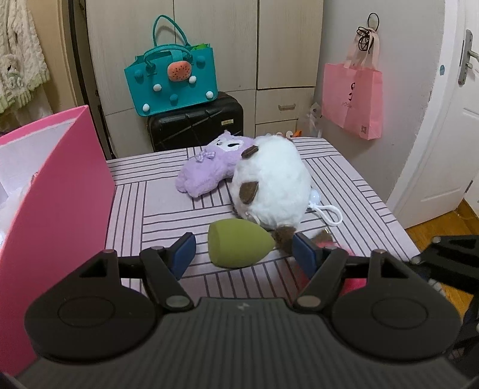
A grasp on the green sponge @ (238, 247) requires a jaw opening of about 0.05 meters.
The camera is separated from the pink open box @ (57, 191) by 0.11 meters.
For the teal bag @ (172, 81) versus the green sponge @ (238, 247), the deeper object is the teal bag.
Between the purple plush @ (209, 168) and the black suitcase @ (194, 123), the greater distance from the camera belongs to the black suitcase.
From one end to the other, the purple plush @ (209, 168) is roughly 0.10 meters.
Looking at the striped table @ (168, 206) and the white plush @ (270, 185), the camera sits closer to the white plush.
